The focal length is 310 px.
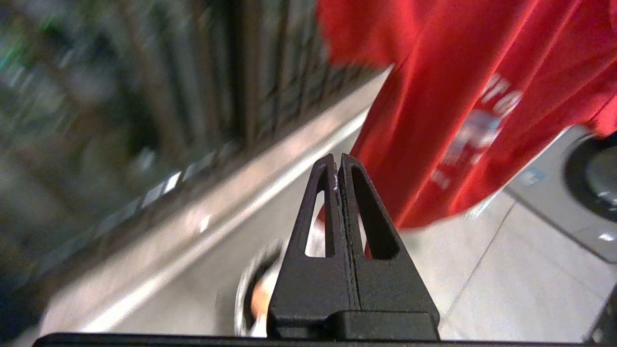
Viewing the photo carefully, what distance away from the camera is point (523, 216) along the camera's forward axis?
5.165 feet

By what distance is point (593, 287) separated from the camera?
147.1 centimetres

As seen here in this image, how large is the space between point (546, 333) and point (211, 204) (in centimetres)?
147.3

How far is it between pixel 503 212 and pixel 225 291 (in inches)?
53.79

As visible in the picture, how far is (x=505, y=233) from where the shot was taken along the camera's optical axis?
4.921ft

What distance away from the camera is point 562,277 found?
4.780 feet

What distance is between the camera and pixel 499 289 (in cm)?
135.5

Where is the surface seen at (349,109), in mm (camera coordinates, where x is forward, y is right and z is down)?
(1339, 168, -286)

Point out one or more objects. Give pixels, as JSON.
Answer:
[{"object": "garment", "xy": [458, 97]}]

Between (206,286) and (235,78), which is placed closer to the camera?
(235,78)

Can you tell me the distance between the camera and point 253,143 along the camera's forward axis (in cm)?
109.5

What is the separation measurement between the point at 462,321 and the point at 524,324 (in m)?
0.295

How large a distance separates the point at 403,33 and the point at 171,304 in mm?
1109

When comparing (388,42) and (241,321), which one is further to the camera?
(241,321)

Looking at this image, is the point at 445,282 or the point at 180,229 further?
the point at 445,282

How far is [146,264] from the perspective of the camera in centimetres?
89.2

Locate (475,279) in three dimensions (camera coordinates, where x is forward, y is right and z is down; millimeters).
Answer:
(1352, 718, 452)

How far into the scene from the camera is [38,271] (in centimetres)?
75.9
